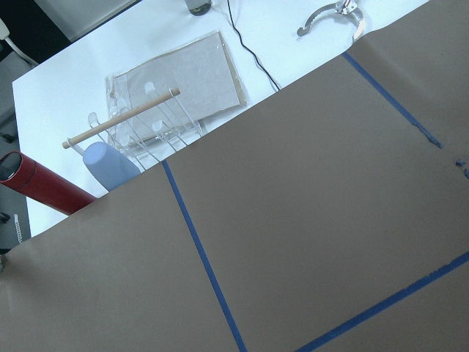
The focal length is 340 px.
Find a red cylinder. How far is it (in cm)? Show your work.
Location: (23, 175)
Opposite edges: (35, 199), (52, 172)
Span in pixels = √((52 - 35)² + (199 - 172)²) = 32 px
Real span ≈ 5.8 cm
Depth = focal length × real span / span in pixels = 340 × 5.8 / 32 = 61.6 cm
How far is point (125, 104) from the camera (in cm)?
89.4
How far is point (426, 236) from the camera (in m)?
0.473
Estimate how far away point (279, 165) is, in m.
0.585
